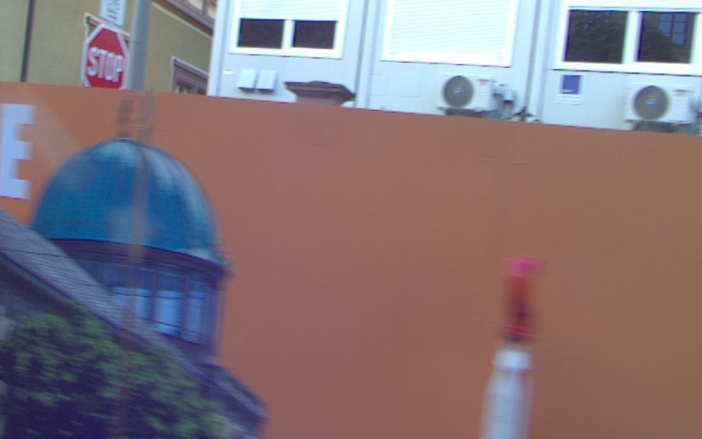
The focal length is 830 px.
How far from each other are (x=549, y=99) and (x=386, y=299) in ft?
30.8

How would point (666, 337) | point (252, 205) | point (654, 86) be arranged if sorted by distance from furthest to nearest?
1. point (654, 86)
2. point (252, 205)
3. point (666, 337)

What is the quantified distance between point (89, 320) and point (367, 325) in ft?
4.04

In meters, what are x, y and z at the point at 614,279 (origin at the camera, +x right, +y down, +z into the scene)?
(0.94, 0.21, 3.21)

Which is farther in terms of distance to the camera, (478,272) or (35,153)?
(35,153)

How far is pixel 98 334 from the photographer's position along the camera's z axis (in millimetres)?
3536

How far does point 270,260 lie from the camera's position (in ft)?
11.2

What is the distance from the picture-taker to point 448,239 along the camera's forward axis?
10.9 ft

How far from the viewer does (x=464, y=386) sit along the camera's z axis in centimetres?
329

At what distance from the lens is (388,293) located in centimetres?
334

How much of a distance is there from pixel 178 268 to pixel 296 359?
2.02 feet

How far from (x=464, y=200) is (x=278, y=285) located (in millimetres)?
800

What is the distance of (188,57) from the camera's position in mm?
19156

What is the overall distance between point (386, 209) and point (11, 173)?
1.72m

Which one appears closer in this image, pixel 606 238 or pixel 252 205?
pixel 606 238

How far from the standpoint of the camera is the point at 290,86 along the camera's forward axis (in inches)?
445

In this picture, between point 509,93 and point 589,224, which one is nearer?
point 589,224

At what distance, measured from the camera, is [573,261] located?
3234 millimetres

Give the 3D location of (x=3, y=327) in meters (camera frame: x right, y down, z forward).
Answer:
(-1.59, 0.48, 3.63)

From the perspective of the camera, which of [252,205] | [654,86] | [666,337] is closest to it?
[666,337]

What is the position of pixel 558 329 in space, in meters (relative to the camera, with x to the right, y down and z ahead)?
(0.76, 0.40, 3.25)

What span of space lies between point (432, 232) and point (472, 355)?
0.48 meters

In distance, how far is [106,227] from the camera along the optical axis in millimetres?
3520
